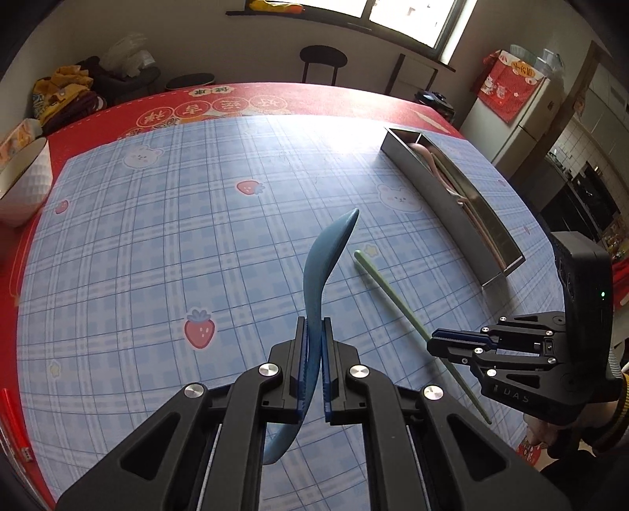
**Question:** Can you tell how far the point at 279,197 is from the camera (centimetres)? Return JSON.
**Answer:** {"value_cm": 25.0}

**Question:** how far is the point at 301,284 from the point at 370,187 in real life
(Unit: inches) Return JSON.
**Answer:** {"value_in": 6.6}

